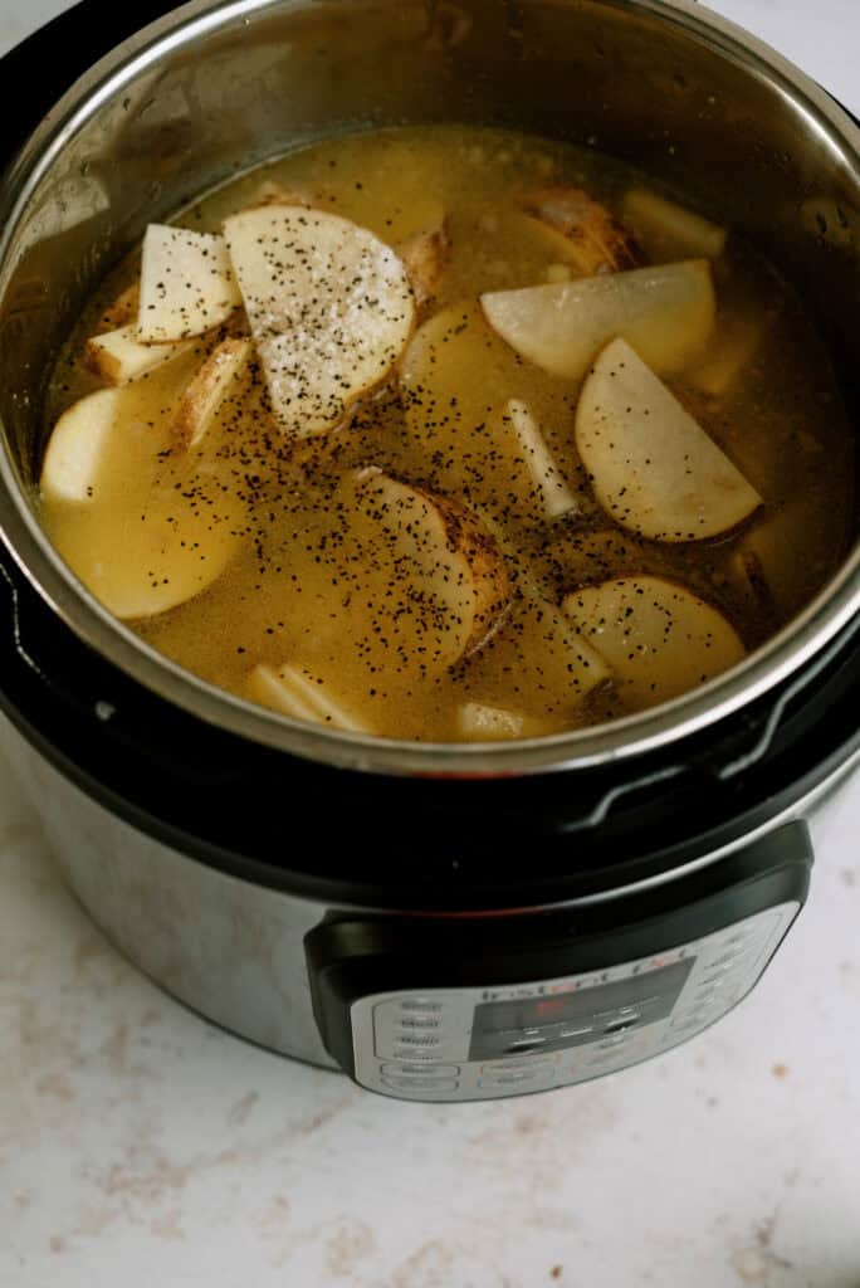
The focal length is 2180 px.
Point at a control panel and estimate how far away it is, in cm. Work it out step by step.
Position in the image: (555, 1020)
Opposite edges: (355, 1074), (795, 916)
Size in the image = sqrt((795 - 355)^2 + (1074 - 916)^2) = 468 px
Physical size ≈ 14.6 cm
Distance from the camera = focal length * physical size / size in the image = 2180 * 14.6 / 468 = 68.0 cm
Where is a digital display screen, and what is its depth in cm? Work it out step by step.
Position in the image: (577, 1011)
Opposite edges: (472, 1039), (685, 980)
Size in the image = sqrt((685 - 472)^2 + (1039 - 980)^2) = 221 px
Physical size ≈ 6.8 cm
Distance from the camera = focal length * physical size / size in the image = 2180 * 6.8 / 221 = 67.1 cm
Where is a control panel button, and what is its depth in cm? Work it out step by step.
Position in the image: (420, 1071)
Opposite edges: (380, 1071), (459, 1071)
Size in the image = 459 - 380 = 79 px
Physical size ≈ 2.5 cm
Distance from the camera = focal length * physical size / size in the image = 2180 * 2.5 / 79 = 69.0 cm
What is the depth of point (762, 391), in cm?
80.0
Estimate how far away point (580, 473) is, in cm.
77.0
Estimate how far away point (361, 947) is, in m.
0.632
